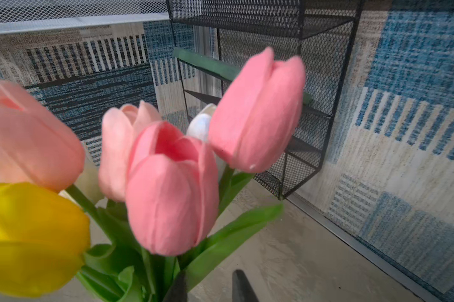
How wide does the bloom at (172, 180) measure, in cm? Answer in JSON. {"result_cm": 3.1}
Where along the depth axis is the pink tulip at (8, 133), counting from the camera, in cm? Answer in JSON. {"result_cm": 7.4}
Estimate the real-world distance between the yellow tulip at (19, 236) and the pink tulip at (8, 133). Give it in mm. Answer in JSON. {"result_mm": 35}
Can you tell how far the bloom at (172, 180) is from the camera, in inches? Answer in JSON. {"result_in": 2.5}
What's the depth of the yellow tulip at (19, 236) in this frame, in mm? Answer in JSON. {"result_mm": 62}
